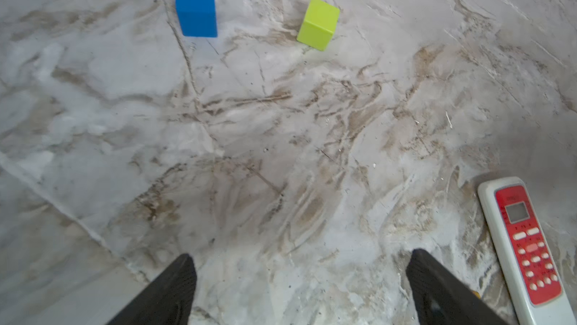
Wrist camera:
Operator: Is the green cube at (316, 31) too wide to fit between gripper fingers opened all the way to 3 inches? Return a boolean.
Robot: false
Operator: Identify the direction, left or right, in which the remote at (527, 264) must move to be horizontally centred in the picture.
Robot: left
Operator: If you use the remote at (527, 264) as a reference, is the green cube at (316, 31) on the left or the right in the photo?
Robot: left
